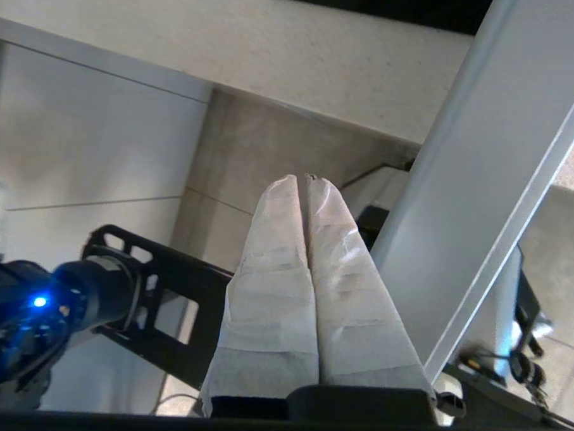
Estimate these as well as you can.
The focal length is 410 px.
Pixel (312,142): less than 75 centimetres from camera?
no
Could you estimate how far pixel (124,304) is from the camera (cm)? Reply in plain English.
About 47.0 centimetres.
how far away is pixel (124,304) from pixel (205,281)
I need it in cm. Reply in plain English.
It's about 10.1 centimetres.
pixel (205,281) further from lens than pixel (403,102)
yes
